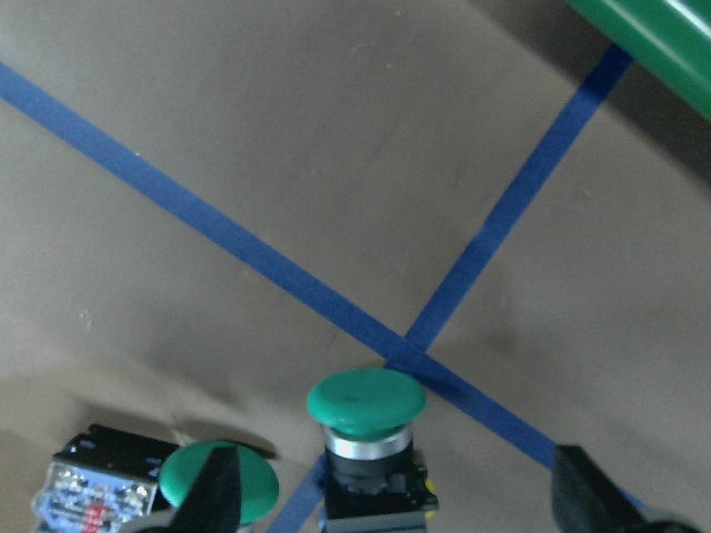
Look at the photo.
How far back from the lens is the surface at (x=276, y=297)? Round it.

18 cm

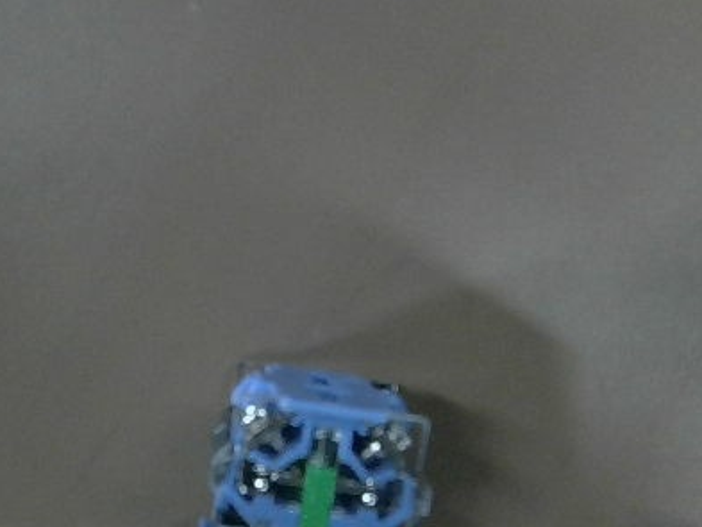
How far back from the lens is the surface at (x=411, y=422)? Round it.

14 cm

